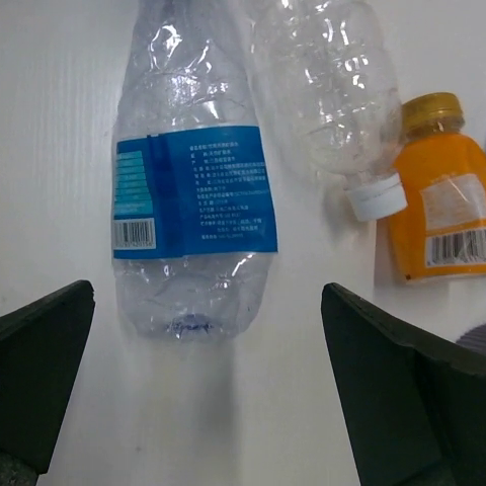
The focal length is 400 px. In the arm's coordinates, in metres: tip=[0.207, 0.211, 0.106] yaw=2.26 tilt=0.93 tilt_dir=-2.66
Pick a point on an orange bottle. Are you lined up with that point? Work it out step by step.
Orange bottle: pixel (453, 230)
Spot straight below the gripper: (180, 280)
Gap right in the image ≈ 0.152 m
Gap up in the image ≈ 0.027 m
Image right, in the arm's axes = (cos(yaw), sin(yaw)) = (cos(2.26), sin(2.26)) = (-0.636, 0.772)
Image up, in the arm's axes = (-sin(yaw), cos(yaw)) = (-0.772, -0.636)
Move = gap right * image right + gap up * image up = 0.152 * (-0.636, 0.772) + 0.027 * (-0.772, -0.636) = (-0.118, 0.100) m
Target = tip + move = (0.207, 0.211) + (-0.118, 0.100) = (0.089, 0.311) m
Length of the move = sqrt((-0.118)^2 + 0.100^2) = 0.155 m
Lined up (within 0.02 m)? 0.155 >= 0.02, so no
